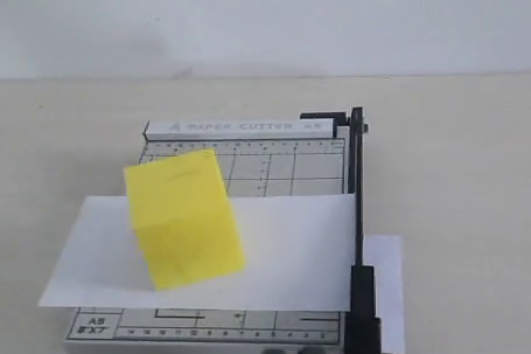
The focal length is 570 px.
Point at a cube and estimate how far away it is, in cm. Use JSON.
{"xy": [184, 227], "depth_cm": 34.9}
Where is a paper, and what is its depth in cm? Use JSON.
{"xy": [382, 250], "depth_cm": 44.0}
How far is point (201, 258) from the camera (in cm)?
37.2
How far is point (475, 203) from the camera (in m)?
0.465
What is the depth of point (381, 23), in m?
0.558
